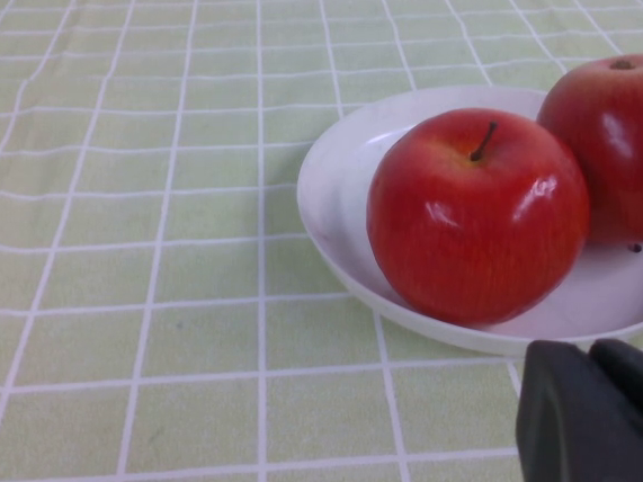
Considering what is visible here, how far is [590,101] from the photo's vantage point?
277 mm

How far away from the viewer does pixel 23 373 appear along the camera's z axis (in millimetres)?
271

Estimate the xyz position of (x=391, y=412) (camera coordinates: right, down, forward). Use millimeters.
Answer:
(26, 64, 253)

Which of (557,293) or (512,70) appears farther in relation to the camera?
(512,70)

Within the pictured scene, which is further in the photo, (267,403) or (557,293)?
(557,293)

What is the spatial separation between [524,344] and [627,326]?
0.196 feet

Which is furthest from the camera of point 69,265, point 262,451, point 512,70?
point 512,70

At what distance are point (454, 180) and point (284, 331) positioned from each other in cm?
9.6

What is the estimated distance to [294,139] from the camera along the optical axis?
15.48 inches

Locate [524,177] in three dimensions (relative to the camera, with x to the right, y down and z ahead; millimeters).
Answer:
(71, -22, 241)

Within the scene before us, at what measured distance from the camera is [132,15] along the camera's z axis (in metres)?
0.526

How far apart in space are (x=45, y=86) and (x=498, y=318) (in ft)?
1.098

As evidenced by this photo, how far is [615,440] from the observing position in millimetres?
77

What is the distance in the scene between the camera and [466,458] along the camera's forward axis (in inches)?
9.38

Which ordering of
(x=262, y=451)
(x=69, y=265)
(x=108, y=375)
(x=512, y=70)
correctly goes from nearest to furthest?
(x=262, y=451) → (x=108, y=375) → (x=69, y=265) → (x=512, y=70)

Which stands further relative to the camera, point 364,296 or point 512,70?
point 512,70

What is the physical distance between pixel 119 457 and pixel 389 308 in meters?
0.113

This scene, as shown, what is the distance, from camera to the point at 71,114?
41.7 centimetres

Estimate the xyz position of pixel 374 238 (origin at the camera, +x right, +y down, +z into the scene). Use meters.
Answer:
(0.021, -0.001, 0.268)

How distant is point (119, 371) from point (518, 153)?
0.174 meters

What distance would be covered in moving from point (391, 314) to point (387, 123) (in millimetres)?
148

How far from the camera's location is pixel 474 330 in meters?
0.251

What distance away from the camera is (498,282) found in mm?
243
